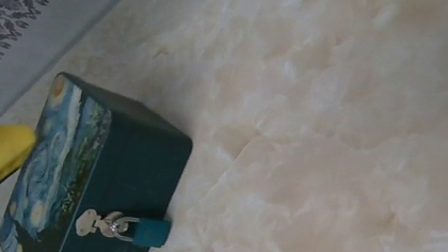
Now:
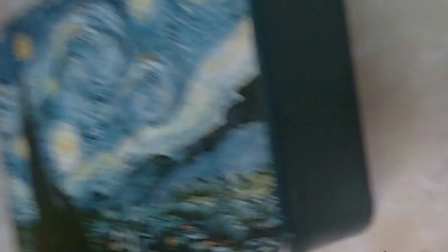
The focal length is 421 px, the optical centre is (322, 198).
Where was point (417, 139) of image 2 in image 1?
out of view
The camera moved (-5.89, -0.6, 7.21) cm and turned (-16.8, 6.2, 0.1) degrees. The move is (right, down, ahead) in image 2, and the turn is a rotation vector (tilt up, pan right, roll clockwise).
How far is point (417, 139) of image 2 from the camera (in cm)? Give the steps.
Same point in image 1: out of view, so can't triangulate
Estimated depth ≈ 18.3 cm
